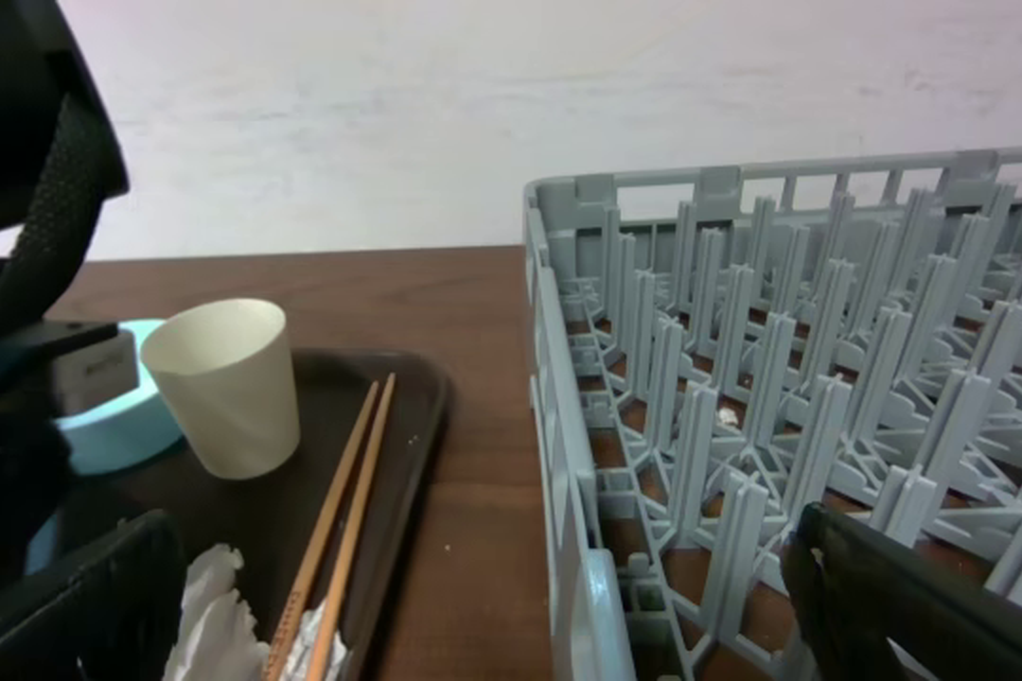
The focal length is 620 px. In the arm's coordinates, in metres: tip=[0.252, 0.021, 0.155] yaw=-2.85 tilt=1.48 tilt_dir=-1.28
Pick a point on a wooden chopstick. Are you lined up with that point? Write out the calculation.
Wooden chopstick: pixel (298, 598)
Going straight down, the gripper lands: below the image
Offset right in the image: about -0.094 m
Offset up in the image: about 0.114 m
Image right, in the arm's axes = (cos(yaw), sin(yaw)) = (cos(-2.85), sin(-2.85)) = (-0.958, -0.287)
Image up, in the arm's axes = (-sin(yaw), cos(yaw)) = (0.287, -0.958)
Move = offset right * image right + offset up * image up = -0.094 * (-0.958, -0.287) + 0.114 * (0.287, -0.958) = (0.123, -0.082) m
New position = tip + move = (0.252, 0.021) + (0.123, -0.082) = (0.375, -0.061) m
Length of the move = sqrt(0.123^2 + (-0.082)^2) = 0.148 m
Lined up (within 0.02 m)? 0.148 >= 0.02, so no
